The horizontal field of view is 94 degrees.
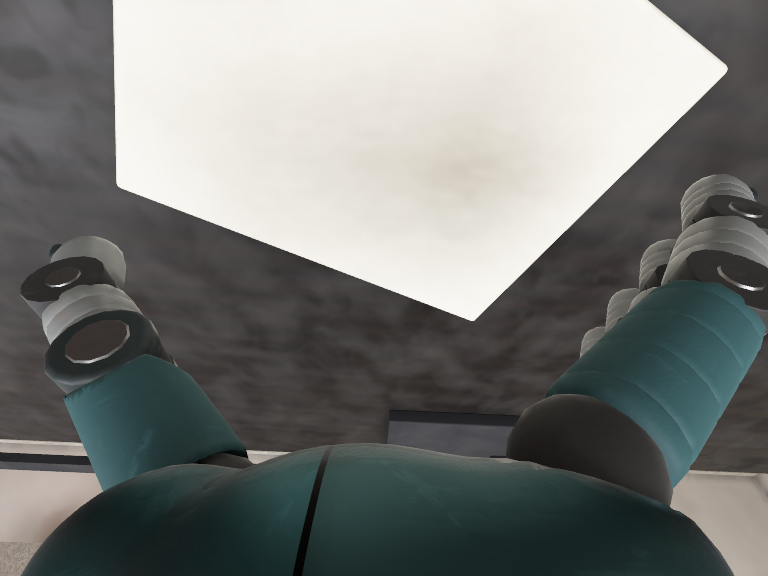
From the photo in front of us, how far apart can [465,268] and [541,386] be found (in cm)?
19.0

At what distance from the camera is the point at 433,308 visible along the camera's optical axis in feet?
0.96

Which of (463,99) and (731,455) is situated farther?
(731,455)

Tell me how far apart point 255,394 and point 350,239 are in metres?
0.24

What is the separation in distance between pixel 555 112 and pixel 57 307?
21.4 cm

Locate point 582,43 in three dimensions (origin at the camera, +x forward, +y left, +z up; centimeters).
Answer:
(16.1, -8.8, 10.9)

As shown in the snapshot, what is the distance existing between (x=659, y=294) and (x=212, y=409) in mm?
96

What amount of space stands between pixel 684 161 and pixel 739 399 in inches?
12.54

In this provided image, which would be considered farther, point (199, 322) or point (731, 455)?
point (731, 455)

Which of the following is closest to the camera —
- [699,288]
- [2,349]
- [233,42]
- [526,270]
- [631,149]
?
[699,288]

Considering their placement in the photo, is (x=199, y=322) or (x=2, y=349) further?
(x=2, y=349)

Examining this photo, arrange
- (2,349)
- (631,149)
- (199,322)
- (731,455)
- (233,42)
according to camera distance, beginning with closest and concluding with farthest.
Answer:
(233,42) < (631,149) < (199,322) < (2,349) < (731,455)

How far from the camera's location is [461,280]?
259mm

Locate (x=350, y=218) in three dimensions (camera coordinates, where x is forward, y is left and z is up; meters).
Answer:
(0.226, 0.021, 0.043)

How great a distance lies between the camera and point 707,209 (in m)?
0.09

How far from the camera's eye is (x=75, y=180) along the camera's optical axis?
22.2 centimetres

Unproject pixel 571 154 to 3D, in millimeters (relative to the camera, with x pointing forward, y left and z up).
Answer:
(195, -101, 72)

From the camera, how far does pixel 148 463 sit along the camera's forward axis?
0.223 ft

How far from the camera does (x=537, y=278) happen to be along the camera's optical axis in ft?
0.88

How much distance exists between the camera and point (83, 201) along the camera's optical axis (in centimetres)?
23.2

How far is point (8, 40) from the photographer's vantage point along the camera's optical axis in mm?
172

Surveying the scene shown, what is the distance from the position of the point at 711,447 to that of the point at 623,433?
0.58 m

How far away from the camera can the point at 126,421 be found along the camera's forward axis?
7.4 centimetres
